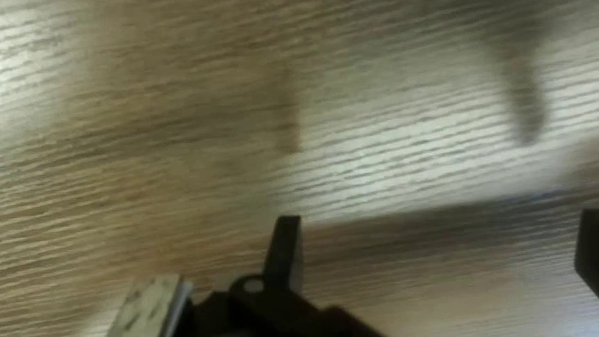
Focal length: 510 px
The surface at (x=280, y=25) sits 5.3 in from the camera.
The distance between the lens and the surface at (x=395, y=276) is 8.1 in.
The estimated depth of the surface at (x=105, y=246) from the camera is 7.8 in.
